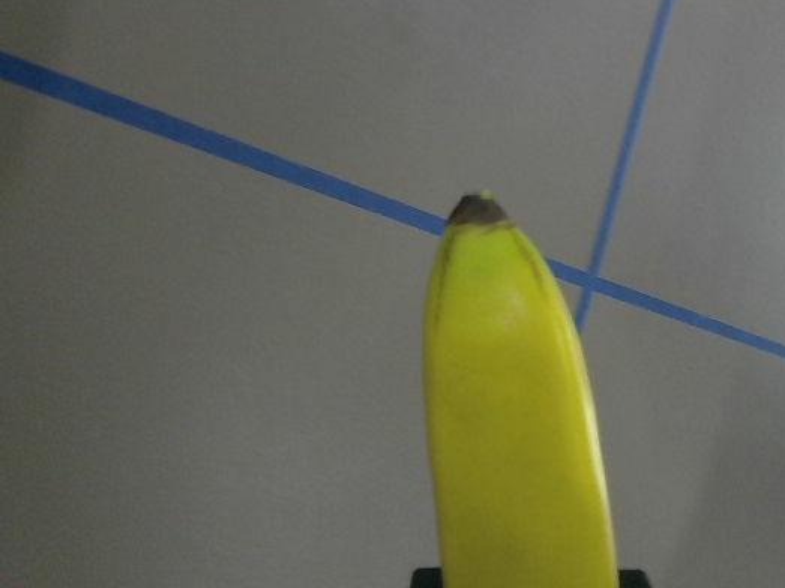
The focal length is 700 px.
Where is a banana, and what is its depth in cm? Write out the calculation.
Position in the image: (512, 423)
Endpoints: (425, 402), (589, 385)
Size in the image = √((589 − 425)² + (402 − 385)²) = 165 px
Physical size ≈ 3.5 cm
Distance = focal length × physical size ÷ size in the image = 700 × 3.5 ÷ 165 = 14.8 cm
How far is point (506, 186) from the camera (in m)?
0.394
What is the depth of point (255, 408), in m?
0.329
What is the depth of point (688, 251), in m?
0.481
